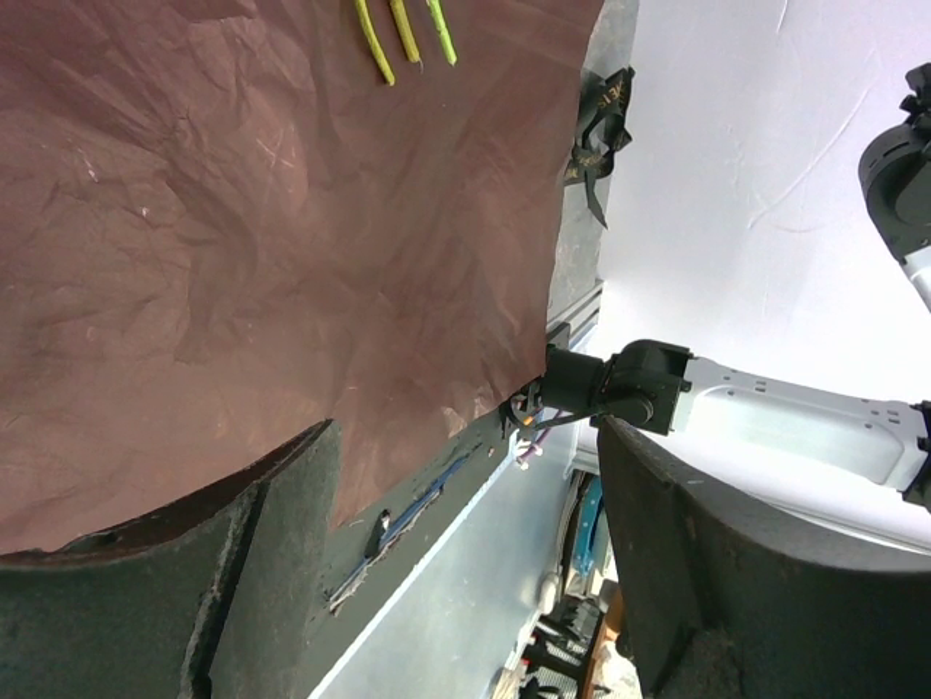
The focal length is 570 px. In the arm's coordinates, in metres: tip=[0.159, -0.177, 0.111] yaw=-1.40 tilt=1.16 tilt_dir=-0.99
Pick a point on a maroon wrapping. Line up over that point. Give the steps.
Maroon wrapping: at (259, 241)
Where the gripper would land: (184, 344)
Error right in the image ≈ 0.041 m
Error up in the image ≈ 0.023 m
Image right, in the arm's axes = (cos(yaw), sin(yaw)) = (cos(-1.40), sin(-1.40)) = (0.170, -0.985)
Image up, in the arm's axes = (-sin(yaw), cos(yaw)) = (0.985, 0.170)
Move = error right * image right + error up * image up = 0.041 * (0.170, -0.985) + 0.023 * (0.985, 0.170) = (0.030, -0.036) m
Goal = tip + move = (0.159, -0.177) + (0.030, -0.036) = (0.189, -0.213) m
Length of the move = sqrt(0.030^2 + (-0.036)^2) = 0.047 m
Lined up to begin with (within 0.02 m)? 0.047 >= 0.02, so no
